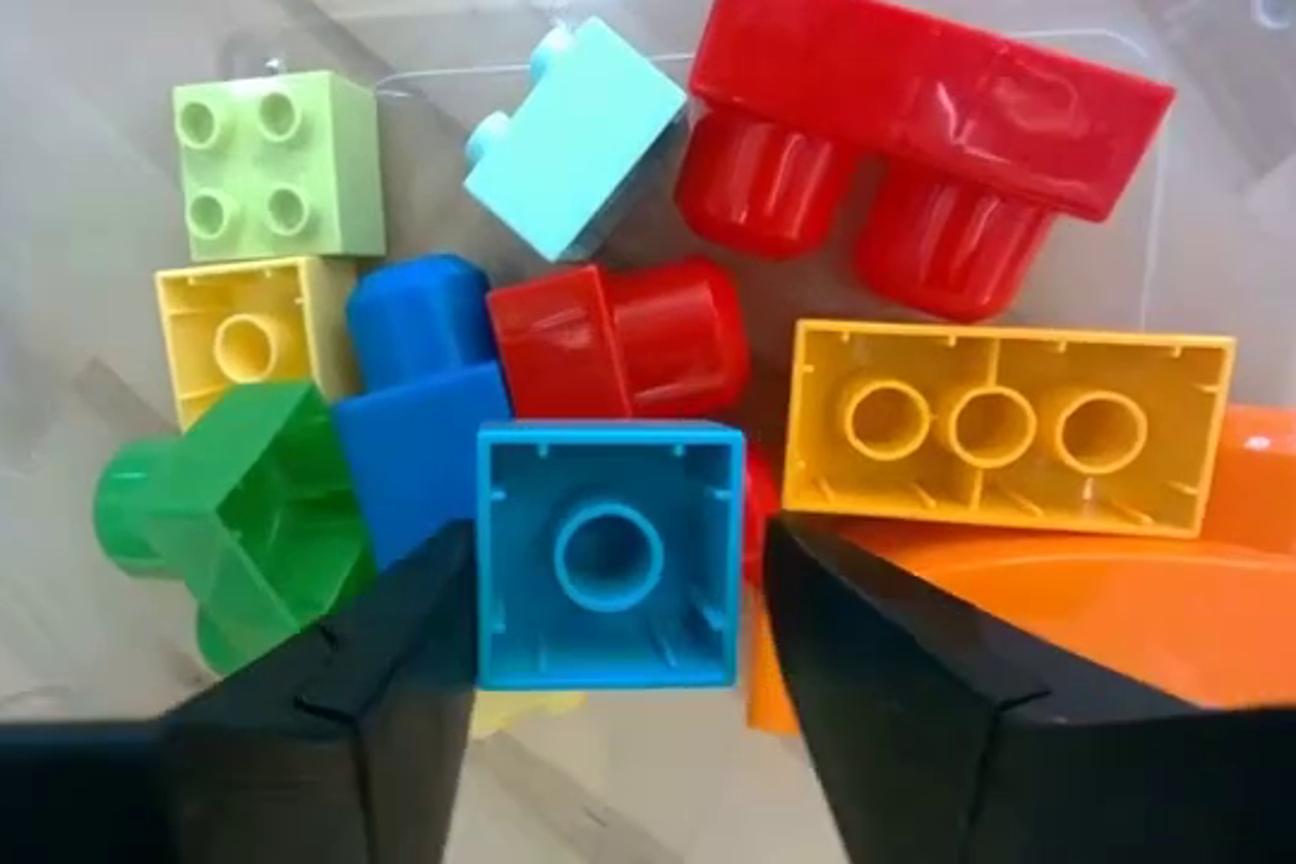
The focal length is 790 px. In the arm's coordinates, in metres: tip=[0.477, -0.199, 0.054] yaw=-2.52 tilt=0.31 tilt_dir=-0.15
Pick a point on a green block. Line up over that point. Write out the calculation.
Green block: pixel (272, 133)
Going straight down, the gripper lands at: (639, 565)
Gap right in the image ~ -0.071 m
Gap up in the image ~ 0.067 m
Image right, in the arm's axes = (cos(yaw), sin(yaw)) = (cos(-2.52), sin(-2.52)) = (-0.813, -0.582)
Image up, in the arm's axes = (-sin(yaw), cos(yaw)) = (0.582, -0.813)
Move = gap right * image right + gap up * image up = -0.071 * (-0.813, -0.582) + 0.067 * (0.582, -0.813) = (0.097, -0.013) m
Goal = tip + move = (0.477, -0.199) + (0.097, -0.013) = (0.574, -0.212) m
Distance to move = sqrt(0.097**2 + (-0.013)**2) = 0.098 m
Lined up before the move (within 0.02 m)? 0.098 >= 0.02, so no
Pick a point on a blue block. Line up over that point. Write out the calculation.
Blue block: pixel (608, 495)
Going straight down, the gripper lands at: (639, 565)
Gap right in the image ~ -0.003 m
Gap up in the image ~ 0.012 m
Image right, in the arm's axes = (cos(yaw), sin(yaw)) = (cos(-2.52), sin(-2.52)) = (-0.813, -0.582)
Image up, in the arm's axes = (-sin(yaw), cos(yaw)) = (0.582, -0.813)
Move = gap right * image right + gap up * image up = -0.003 * (-0.813, -0.582) + 0.012 * (0.582, -0.813) = (0.009, -0.008) m
Goal = tip + move = (0.477, -0.199) + (0.009, -0.008) = (0.486, -0.207) m
Distance to move = sqrt(0.009**2 + (-0.008)**2) = 0.012 m
Lined up before the move (within 0.02 m)? 0.012 < 0.02, so yes
